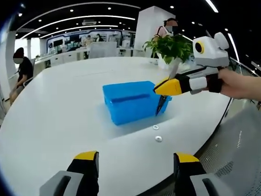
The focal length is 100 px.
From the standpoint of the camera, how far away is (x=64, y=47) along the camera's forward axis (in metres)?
3.58

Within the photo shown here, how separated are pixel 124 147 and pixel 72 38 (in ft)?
17.66

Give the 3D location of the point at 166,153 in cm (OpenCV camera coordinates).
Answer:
(7.3, 11.3, 16.7)

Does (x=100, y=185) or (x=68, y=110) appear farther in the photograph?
(x=68, y=110)

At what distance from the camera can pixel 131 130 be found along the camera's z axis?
217 millimetres

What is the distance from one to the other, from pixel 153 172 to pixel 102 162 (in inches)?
3.78

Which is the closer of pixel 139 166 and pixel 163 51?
pixel 139 166

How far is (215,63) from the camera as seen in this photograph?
122mm

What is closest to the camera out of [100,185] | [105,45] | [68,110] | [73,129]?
[100,185]

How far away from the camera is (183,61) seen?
2.255ft

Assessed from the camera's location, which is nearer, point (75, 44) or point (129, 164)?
point (129, 164)

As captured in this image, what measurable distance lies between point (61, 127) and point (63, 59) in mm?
2563

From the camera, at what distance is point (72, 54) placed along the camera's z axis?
2051mm

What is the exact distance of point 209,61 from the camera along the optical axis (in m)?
0.13

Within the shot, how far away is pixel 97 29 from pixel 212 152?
5.26 metres

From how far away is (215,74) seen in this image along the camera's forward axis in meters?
0.12

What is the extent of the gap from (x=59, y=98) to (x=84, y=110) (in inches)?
5.91

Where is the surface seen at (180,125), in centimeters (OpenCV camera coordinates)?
(13.7, 7.4, 23.9)

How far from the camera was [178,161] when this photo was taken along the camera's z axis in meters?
0.08

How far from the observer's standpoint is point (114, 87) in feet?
0.97

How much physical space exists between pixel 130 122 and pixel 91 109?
0.393ft

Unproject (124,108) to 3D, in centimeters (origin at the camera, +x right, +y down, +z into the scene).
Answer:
(-1.3, 2.3, 20.2)

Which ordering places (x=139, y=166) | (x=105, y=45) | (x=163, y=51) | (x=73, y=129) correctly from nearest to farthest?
(x=139, y=166)
(x=73, y=129)
(x=163, y=51)
(x=105, y=45)
